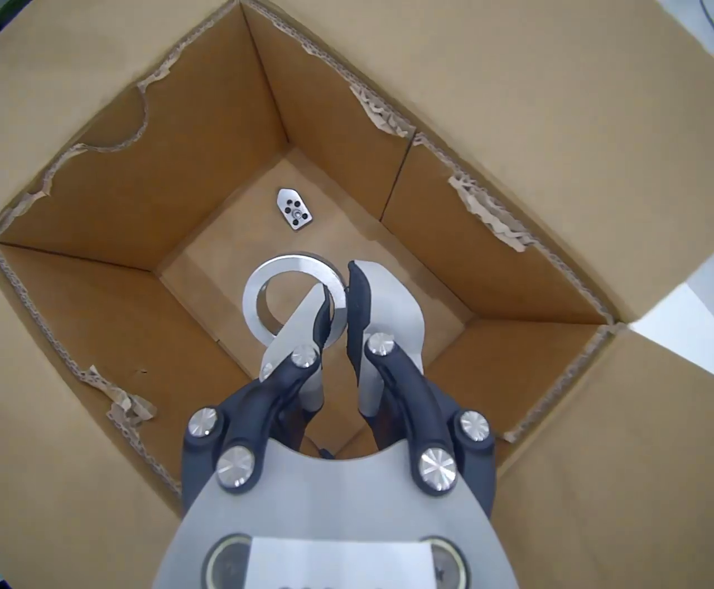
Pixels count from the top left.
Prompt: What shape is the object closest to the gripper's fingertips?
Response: It is shaped like a round ring.

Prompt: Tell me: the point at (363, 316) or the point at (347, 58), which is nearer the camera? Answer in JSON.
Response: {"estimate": "point at (363, 316)"}

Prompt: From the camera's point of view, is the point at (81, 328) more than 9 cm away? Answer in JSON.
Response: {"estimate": true}

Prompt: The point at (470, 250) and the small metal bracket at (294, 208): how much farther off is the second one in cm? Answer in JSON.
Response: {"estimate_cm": 9.5}

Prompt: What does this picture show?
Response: A robot gripper reaches into an open box that holds two metal parts.

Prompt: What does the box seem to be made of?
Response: It seems to be made of corrugated cardboard.

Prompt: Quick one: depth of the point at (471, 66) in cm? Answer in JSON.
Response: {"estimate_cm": 12.5}

